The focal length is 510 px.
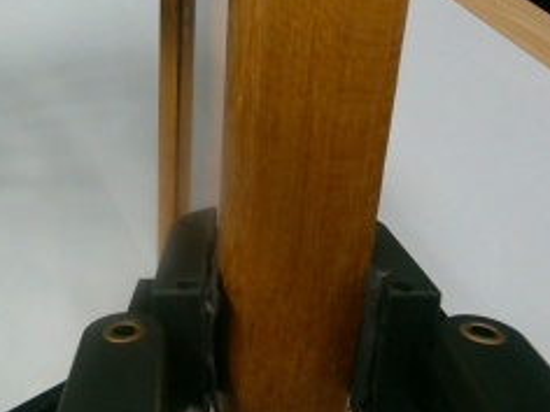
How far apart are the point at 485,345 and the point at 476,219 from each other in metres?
0.227

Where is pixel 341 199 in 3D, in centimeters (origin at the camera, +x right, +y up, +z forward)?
(0.9, 0.1, 7.3)

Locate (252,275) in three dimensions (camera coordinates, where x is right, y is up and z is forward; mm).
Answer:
(-3, -10, 74)

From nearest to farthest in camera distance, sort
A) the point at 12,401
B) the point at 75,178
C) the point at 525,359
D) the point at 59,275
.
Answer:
the point at 525,359 → the point at 12,401 → the point at 59,275 → the point at 75,178

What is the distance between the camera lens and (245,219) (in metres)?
0.072

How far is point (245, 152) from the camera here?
7.0cm

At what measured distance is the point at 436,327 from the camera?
0.074 metres

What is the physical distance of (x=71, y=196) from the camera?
0.276 meters

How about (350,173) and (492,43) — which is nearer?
(350,173)

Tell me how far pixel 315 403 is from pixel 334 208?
3.3cm

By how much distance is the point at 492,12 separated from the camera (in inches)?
18.01

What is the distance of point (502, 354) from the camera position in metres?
0.067

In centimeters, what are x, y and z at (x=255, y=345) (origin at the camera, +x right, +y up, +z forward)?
(-0.3, -2.2, 7.7)

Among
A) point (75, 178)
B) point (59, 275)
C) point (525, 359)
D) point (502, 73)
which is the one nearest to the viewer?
point (525, 359)

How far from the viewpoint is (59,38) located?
378 mm

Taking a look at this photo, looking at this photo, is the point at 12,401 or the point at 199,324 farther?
the point at 12,401

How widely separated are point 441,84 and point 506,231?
127mm

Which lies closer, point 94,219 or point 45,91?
point 94,219

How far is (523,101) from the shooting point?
1.159 feet

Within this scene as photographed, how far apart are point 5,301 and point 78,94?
0.161m

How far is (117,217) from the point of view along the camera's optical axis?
0.267 metres

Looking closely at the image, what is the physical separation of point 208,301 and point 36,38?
1.235 ft

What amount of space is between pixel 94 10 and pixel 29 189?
0.653 feet
